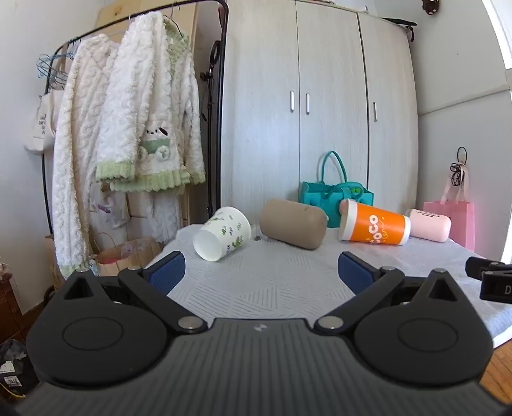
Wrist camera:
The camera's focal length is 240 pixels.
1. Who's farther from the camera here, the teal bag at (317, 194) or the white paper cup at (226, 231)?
teal bag
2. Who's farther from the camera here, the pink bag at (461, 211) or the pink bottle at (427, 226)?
pink bag
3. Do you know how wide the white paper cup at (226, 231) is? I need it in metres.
0.060
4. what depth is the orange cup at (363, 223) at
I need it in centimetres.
39.8
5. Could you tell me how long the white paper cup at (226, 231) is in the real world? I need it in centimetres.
9.7
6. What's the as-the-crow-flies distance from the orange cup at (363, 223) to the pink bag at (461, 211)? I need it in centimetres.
68.5
